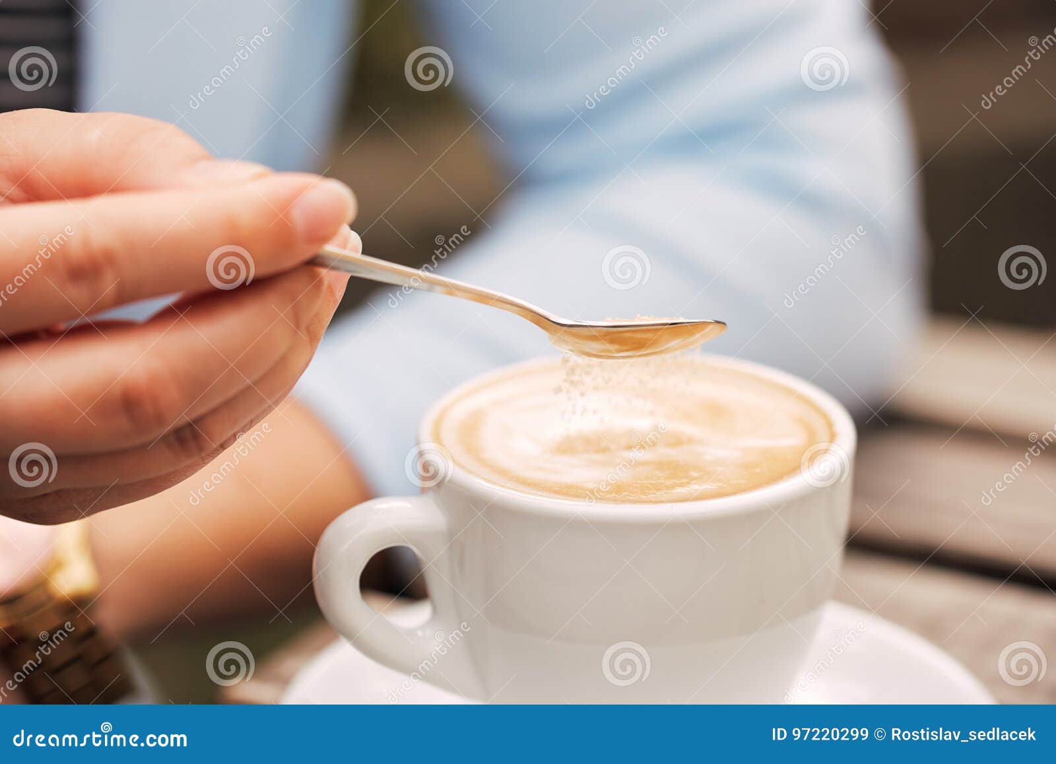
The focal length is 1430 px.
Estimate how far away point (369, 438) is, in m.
0.42
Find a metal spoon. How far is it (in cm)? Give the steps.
Pixel: (546, 321)
Opposite edges: (311, 258), (714, 337)
Apparent size = sqrt((714 - 311)^2 + (337 - 258)^2) = 411 px
True size: about 8.9 cm
Depth = focal length * true size / apparent size = 1430 * 8.9 / 411 = 31.0 cm
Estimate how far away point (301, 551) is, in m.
0.44
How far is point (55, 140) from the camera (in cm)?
30.4
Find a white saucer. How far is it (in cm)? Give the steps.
Pixel: (826, 675)
Opposite edges: (293, 681), (963, 670)
Apparent size = sqrt((963 - 293)^2 + (681 - 670)^2) = 670 px
True size: about 15.7 cm
Depth = focal length * true size / apparent size = 1430 * 15.7 / 670 = 33.5 cm
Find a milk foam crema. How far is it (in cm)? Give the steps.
Pixel: (631, 429)
Opposite edges: (432, 432), (831, 429)
Apparent size = sqrt((831 - 432)^2 + (432 - 429)^2) = 399 px
True size: about 9.3 cm
Depth = focal length * true size / apparent size = 1430 * 9.3 / 399 = 33.3 cm
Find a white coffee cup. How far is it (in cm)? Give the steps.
Pixel: (602, 582)
Opposite edges: (319, 603), (839, 565)
Apparent size = sqrt((839 - 319)^2 + (603 - 565)^2) = 521 px
True size: about 10.8 cm
Depth = focal length * true size / apparent size = 1430 * 10.8 / 521 = 29.6 cm
